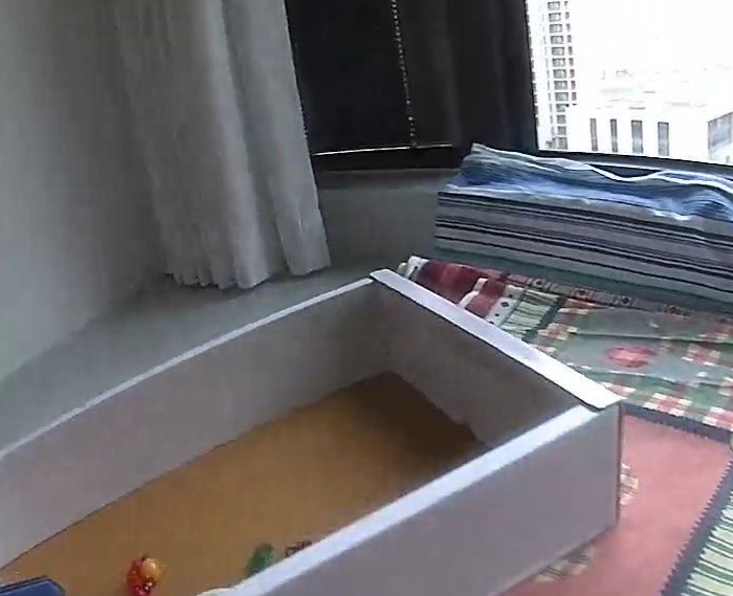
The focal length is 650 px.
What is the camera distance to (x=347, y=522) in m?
0.451

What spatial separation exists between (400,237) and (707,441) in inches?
22.02

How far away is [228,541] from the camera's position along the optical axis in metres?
0.462

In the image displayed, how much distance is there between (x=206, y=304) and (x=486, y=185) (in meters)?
0.468

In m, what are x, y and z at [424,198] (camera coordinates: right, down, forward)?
(0.074, -0.135, 0.865)

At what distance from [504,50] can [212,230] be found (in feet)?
1.655

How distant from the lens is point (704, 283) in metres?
0.598

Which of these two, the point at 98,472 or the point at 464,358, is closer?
the point at 464,358

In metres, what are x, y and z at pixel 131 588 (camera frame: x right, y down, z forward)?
(-0.187, 0.200, 0.427)

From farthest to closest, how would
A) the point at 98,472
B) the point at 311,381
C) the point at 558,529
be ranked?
the point at 311,381, the point at 98,472, the point at 558,529

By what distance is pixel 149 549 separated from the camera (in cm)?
47.4

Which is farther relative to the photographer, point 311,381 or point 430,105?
point 430,105

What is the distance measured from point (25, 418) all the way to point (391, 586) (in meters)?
0.712

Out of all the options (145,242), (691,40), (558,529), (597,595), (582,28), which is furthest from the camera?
(145,242)

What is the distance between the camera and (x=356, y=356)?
2.044 feet

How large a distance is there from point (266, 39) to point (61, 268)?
0.516m

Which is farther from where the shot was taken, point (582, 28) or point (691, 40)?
point (582, 28)

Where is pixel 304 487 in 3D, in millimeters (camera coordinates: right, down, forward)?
(-53, 148, 499)

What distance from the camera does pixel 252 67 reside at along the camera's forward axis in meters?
0.890

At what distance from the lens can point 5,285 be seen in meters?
0.985

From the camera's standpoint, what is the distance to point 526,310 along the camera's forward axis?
0.695 m

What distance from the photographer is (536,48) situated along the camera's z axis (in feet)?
2.769

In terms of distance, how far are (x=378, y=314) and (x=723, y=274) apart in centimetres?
34.8
